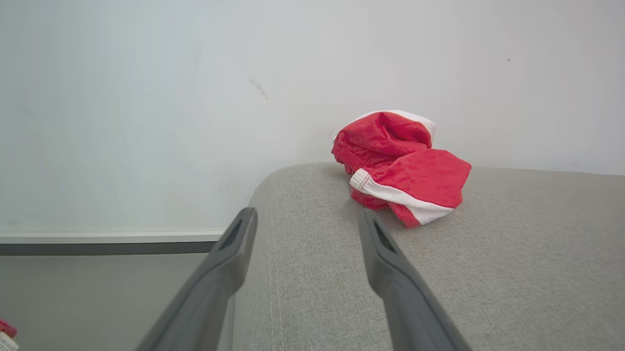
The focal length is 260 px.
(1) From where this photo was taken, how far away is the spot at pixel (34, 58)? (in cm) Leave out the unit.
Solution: 42.4
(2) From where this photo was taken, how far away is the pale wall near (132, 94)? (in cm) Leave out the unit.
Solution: 48.0
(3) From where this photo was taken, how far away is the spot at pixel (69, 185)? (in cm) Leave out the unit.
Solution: 53.1
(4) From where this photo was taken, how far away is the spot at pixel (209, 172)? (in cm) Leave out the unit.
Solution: 57.7
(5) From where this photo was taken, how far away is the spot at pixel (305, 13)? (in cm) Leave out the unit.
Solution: 47.4
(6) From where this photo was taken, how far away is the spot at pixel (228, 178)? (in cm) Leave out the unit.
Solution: 59.3
